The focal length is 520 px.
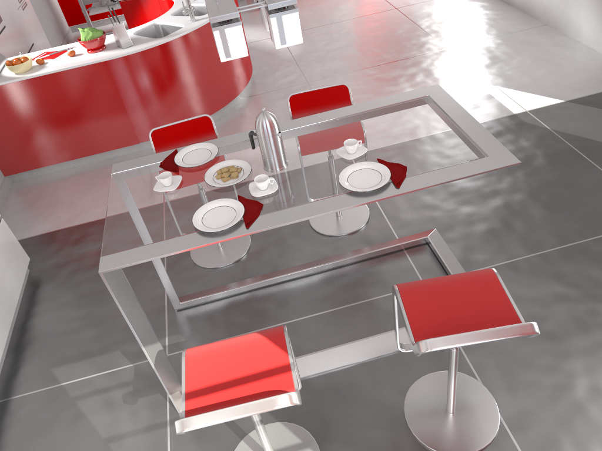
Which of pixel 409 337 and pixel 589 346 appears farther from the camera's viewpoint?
pixel 589 346

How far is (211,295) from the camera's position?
10.2ft

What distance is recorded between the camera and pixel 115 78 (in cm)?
426

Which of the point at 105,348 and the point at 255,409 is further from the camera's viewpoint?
the point at 105,348

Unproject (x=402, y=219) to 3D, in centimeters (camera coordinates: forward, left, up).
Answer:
(345, -68, 4)

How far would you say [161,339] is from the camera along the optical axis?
298 centimetres

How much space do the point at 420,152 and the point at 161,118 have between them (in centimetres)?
299

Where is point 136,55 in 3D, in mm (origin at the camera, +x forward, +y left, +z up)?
(4215, 1329, 1376)

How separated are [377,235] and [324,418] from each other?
131 centimetres

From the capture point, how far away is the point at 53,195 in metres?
4.38

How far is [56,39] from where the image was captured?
7.09 metres

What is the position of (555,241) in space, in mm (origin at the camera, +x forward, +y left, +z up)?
(3090, -1507, -92)

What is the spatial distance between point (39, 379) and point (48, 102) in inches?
94.4

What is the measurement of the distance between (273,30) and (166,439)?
1915 millimetres

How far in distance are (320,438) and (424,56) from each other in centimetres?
419

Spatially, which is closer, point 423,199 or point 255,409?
point 255,409

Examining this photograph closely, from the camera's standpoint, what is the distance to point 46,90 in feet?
13.8

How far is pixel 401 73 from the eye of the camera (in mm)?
5123

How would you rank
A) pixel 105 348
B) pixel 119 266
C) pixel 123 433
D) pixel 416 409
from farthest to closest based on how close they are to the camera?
pixel 105 348
pixel 123 433
pixel 416 409
pixel 119 266

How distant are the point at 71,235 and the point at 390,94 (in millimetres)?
3003

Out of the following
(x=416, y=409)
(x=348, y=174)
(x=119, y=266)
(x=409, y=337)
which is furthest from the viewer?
(x=416, y=409)

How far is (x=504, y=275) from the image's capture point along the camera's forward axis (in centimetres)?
295

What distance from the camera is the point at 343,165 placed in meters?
2.25
